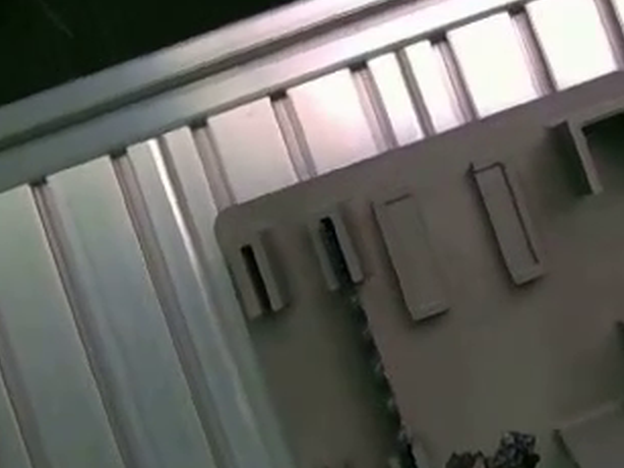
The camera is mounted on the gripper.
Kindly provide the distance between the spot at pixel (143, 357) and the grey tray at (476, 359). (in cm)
15.3 cm
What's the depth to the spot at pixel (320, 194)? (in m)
0.372 m
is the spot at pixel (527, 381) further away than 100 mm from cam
yes
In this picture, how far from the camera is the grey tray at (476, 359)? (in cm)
36.7 cm
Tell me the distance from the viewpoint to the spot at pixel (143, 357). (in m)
0.392 m
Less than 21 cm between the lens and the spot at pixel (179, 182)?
no
